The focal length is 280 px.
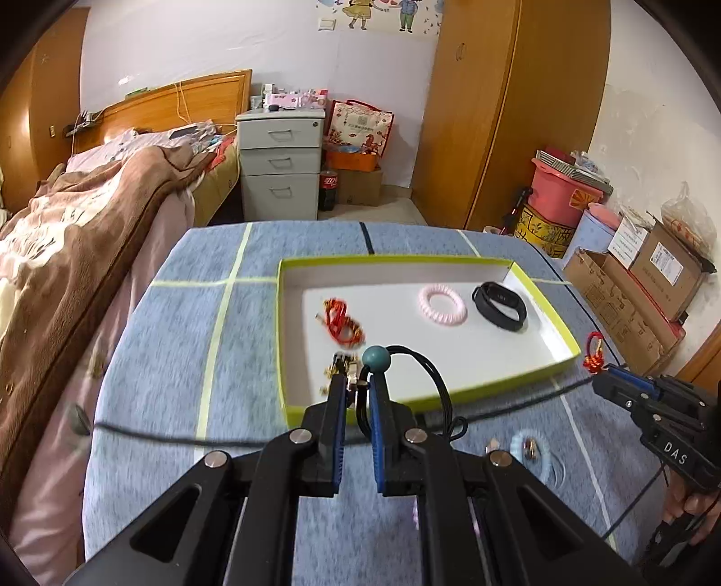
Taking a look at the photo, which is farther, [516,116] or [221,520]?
[516,116]

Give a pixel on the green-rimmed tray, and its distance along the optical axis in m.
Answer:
[496,381], 0.177 m

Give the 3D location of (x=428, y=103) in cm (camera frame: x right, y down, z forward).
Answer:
(42.9, -123.4, 127.1)

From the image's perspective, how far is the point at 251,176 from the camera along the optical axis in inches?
44.48

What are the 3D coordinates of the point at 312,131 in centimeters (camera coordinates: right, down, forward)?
(-19.1, -78.0, 102.2)

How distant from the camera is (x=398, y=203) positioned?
1.687m

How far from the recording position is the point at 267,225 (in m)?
0.350

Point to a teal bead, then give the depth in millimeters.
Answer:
(376, 357), 122 millimeters

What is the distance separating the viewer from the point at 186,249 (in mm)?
295

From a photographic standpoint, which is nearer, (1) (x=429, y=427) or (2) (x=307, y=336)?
(1) (x=429, y=427)

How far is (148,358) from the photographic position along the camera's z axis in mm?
186

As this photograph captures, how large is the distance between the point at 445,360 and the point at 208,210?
981mm

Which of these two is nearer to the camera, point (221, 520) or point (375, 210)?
point (221, 520)

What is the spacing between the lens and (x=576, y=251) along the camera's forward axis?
59.7 centimetres

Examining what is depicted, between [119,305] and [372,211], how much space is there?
1.417 metres

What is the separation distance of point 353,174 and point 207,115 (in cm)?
95.1

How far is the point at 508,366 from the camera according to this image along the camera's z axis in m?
0.229

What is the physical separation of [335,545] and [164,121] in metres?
1.933

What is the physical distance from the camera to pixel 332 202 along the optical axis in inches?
57.54
